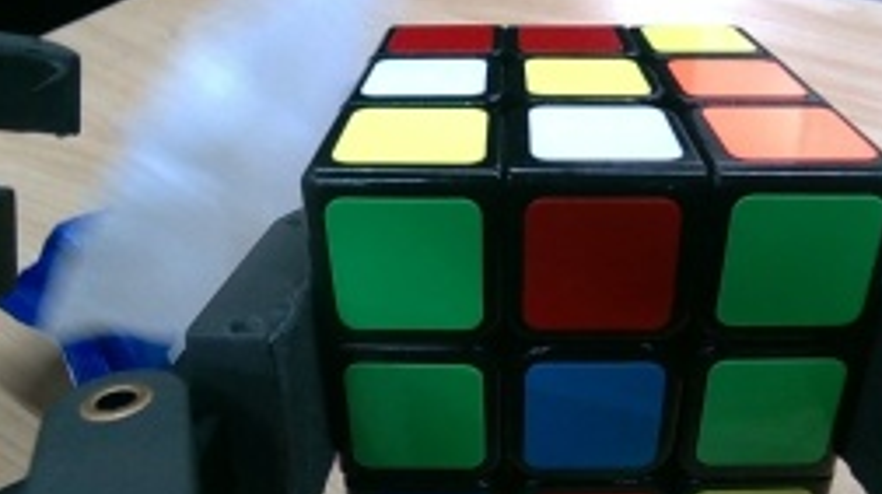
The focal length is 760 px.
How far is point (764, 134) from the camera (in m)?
0.072
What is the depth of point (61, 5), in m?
1.014
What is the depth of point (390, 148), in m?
0.067
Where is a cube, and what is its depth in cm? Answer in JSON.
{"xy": [596, 261], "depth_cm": 6.7}
